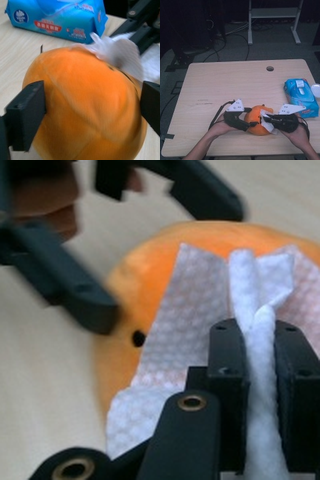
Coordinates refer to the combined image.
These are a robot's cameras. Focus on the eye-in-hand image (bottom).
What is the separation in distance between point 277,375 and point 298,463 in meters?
0.02

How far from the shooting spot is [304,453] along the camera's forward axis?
70 mm

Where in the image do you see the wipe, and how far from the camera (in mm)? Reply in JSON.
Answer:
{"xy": [255, 290], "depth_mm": 103}

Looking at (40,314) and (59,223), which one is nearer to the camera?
(59,223)

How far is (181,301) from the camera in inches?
3.92

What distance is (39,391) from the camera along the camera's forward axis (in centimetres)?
23.9

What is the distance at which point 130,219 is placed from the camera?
1.201 ft

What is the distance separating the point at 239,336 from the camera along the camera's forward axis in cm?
8.8

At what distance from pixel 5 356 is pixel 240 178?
0.977 feet

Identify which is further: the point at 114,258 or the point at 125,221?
the point at 125,221

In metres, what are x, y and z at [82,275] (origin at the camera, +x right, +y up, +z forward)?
(-0.022, 0.013, 0.108)

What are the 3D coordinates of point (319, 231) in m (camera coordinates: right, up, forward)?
(0.143, 0.080, 0.294)

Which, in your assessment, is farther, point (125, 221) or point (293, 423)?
point (125, 221)

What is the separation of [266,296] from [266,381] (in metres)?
0.03

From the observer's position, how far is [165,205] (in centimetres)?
37.4

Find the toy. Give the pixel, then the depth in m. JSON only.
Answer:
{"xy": [143, 290], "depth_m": 0.112}

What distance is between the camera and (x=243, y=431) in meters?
0.07

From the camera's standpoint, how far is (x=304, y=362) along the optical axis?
7.3cm

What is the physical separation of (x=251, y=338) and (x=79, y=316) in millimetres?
54
